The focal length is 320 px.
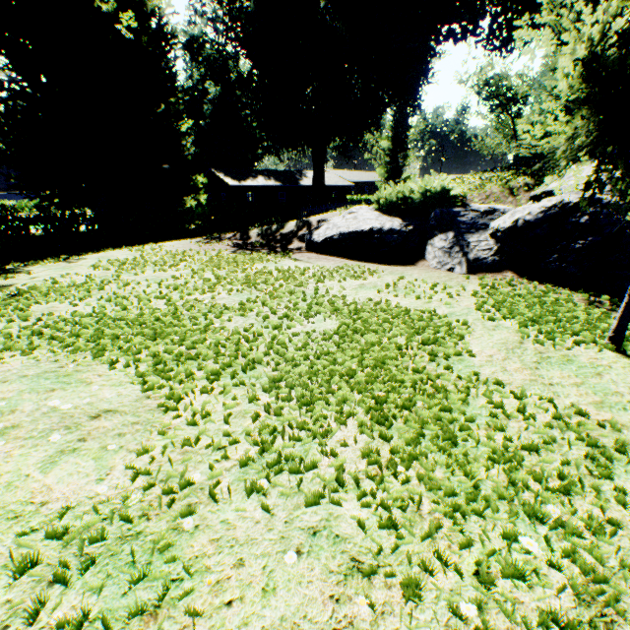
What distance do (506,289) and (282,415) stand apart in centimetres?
562

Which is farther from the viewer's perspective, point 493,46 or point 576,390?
point 493,46

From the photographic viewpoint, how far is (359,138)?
4606cm

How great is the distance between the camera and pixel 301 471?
7.35 ft

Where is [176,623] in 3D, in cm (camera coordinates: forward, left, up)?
(146, 64, -143)

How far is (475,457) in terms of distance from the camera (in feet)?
7.62

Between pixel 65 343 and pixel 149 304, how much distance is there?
5.00 ft

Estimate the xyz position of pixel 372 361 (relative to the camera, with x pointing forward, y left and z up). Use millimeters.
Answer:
(3611, -660, -536)

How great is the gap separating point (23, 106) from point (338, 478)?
25.9 metres

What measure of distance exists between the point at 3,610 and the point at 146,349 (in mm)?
2820

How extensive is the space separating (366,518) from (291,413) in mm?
1133

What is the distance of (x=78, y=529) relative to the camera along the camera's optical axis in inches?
74.6

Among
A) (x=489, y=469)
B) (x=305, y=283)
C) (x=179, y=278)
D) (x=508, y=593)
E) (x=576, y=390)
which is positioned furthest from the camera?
(x=179, y=278)

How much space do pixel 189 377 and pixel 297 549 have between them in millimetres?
2190

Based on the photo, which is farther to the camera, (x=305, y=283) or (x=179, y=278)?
(x=179, y=278)

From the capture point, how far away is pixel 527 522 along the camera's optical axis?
191 cm

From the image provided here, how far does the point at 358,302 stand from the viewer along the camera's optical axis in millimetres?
5680

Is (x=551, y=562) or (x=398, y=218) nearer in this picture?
(x=551, y=562)

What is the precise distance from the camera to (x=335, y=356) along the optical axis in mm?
3709

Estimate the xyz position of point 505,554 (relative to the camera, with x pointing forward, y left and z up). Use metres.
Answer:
(1.71, -1.04, -1.30)

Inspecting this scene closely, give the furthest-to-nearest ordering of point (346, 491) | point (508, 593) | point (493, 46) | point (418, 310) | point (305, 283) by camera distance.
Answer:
point (493, 46) → point (305, 283) → point (418, 310) → point (346, 491) → point (508, 593)

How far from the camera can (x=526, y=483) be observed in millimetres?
2117

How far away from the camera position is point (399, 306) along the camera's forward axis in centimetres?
531
